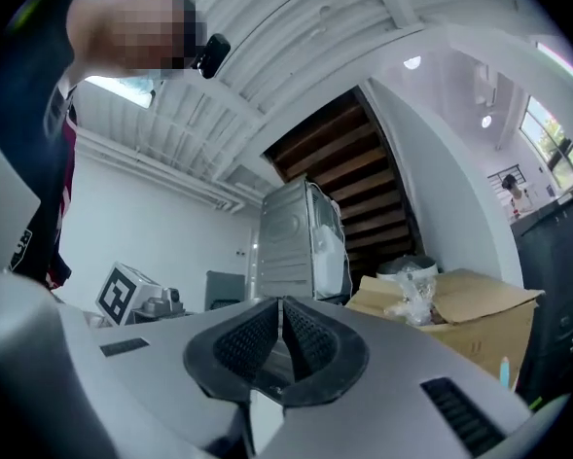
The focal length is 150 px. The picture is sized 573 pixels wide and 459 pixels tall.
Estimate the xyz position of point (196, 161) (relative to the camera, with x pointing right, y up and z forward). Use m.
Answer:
(-1.364, 1.013, 1.899)

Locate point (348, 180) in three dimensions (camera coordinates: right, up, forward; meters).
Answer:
(0.761, 0.595, 1.652)

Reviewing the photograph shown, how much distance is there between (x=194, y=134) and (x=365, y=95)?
81.18 inches

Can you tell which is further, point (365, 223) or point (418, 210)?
point (365, 223)

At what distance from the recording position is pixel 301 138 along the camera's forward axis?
1.487 metres

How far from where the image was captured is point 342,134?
1366 millimetres

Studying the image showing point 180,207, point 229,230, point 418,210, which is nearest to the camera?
point 418,210

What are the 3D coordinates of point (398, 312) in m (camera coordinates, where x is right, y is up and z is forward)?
(0.320, -0.244, 0.333)

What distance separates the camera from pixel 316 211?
3.220ft

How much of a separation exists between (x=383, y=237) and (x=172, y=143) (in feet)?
10.610

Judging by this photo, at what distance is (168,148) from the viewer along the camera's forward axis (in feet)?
5.130

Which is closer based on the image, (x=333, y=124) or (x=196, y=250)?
(x=333, y=124)

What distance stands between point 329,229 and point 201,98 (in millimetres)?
1806

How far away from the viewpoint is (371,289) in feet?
2.409

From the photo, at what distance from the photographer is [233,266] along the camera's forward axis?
2.414 meters

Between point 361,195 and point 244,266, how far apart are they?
2.199 metres

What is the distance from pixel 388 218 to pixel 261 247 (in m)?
1.676

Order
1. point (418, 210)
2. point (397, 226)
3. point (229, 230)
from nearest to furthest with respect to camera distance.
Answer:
point (418, 210)
point (397, 226)
point (229, 230)

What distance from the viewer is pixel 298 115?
1.165m

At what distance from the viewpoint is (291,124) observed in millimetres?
1264

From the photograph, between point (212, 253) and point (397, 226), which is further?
point (212, 253)

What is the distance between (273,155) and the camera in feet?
5.770

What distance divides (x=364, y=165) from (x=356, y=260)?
4.832ft
